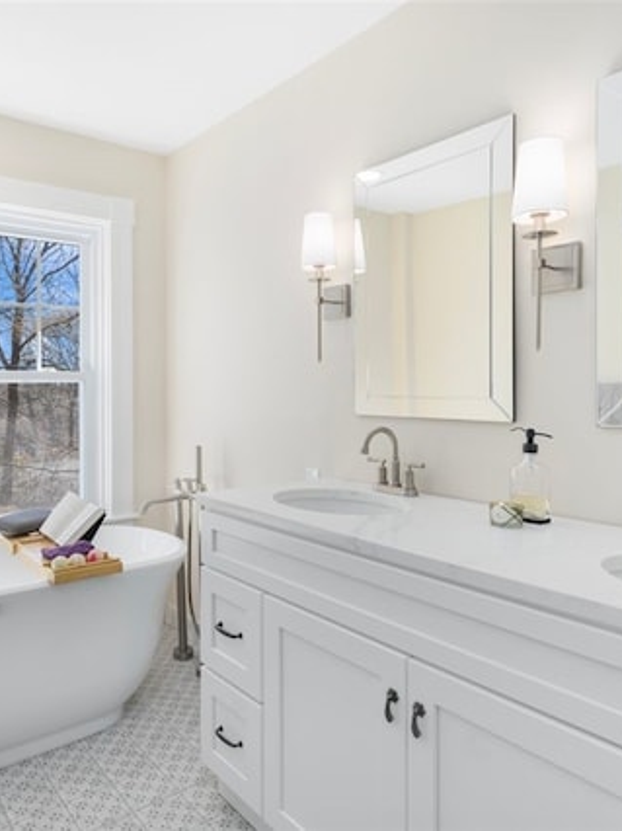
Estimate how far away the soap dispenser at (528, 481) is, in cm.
153.3
